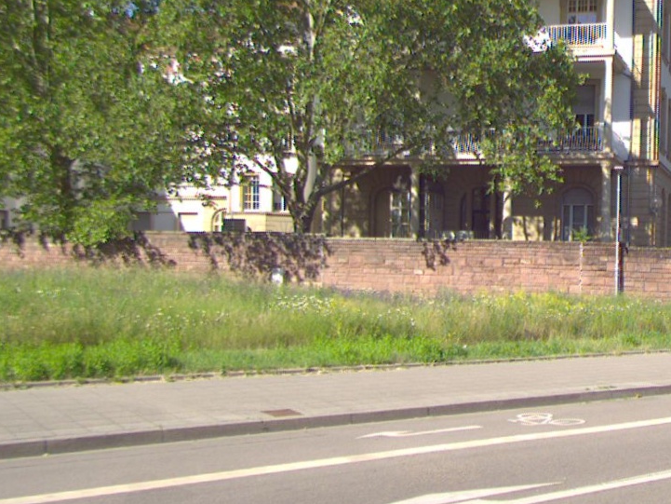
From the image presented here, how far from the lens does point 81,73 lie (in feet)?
103

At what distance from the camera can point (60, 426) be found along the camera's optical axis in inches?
358

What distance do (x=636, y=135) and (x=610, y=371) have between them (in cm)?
2943

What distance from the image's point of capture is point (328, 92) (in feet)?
90.6

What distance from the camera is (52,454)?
27.8 feet

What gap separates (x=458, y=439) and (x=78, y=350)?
17.4 feet

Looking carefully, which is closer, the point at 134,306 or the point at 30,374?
the point at 30,374

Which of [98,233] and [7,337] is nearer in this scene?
[7,337]

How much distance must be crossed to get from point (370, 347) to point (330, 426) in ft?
14.4

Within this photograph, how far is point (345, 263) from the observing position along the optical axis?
3265 centimetres

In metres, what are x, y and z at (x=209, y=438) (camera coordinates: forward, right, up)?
(9.12, -1.14, -1.70)

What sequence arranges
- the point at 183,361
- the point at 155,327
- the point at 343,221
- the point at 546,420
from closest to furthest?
the point at 546,420 < the point at 183,361 < the point at 155,327 < the point at 343,221

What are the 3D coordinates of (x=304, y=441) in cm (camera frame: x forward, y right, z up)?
(881, -26, -170)

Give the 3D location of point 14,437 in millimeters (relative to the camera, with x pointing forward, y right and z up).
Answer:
(8568, -2661, -1536)

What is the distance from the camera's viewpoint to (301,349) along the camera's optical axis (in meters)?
14.0

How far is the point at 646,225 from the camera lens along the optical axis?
4026 cm

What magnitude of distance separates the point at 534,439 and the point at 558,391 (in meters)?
2.96

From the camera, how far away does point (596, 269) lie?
28981mm

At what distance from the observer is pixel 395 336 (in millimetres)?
14819

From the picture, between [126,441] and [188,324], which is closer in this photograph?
[126,441]

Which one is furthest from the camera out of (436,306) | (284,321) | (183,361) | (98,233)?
(98,233)

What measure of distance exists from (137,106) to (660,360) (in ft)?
68.3

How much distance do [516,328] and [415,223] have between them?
2502 cm
